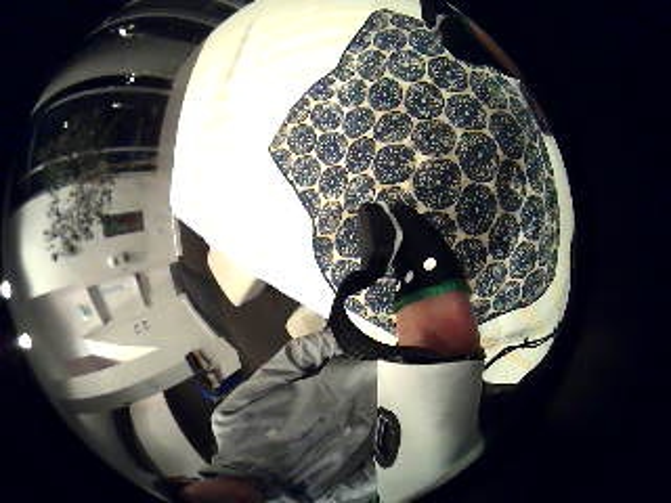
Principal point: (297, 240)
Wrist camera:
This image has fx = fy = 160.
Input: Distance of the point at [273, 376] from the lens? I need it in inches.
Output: 14.0 in.
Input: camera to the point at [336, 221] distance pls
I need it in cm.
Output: 18.1 cm.
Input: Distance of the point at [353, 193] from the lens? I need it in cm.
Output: 16.3 cm.
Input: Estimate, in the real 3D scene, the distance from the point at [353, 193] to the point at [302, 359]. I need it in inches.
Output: 18.2 in.
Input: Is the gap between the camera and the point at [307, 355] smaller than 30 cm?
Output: Nope.
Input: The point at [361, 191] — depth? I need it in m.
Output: 0.156 m.
